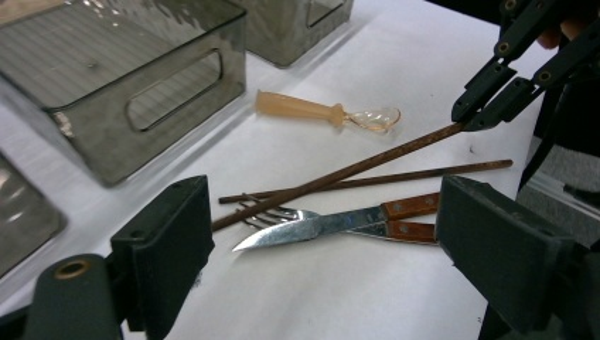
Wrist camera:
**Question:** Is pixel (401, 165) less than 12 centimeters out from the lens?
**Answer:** no

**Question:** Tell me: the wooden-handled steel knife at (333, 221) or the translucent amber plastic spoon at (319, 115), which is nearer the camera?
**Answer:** wooden-handled steel knife

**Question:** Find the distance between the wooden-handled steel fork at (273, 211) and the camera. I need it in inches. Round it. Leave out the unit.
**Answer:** 9

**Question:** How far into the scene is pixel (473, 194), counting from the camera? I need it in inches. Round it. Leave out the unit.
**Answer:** 3

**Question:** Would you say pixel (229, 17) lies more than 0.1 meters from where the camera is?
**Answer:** yes

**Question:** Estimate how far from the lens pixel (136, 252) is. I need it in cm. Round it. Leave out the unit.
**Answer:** 6

